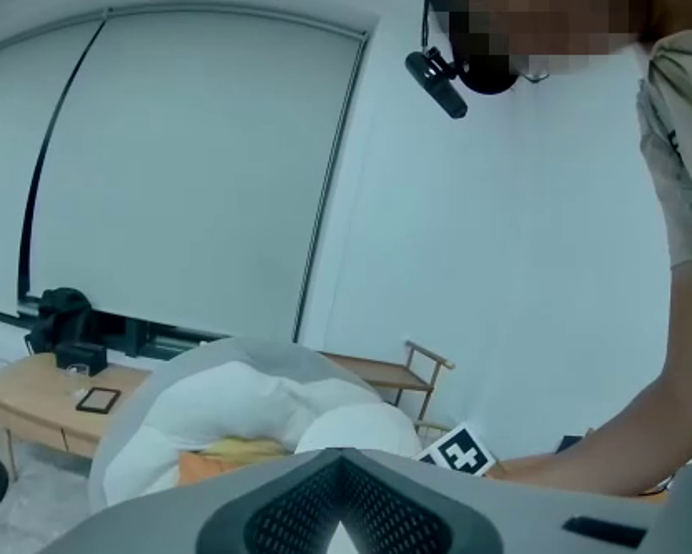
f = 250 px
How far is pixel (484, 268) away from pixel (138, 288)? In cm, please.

about 188.0 cm

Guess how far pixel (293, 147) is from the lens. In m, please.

about 1.260 m

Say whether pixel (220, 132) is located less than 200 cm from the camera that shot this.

yes

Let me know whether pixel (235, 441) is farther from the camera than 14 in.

yes

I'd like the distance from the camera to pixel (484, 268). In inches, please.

about 53.1 in

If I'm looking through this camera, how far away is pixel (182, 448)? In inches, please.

about 15.6 in

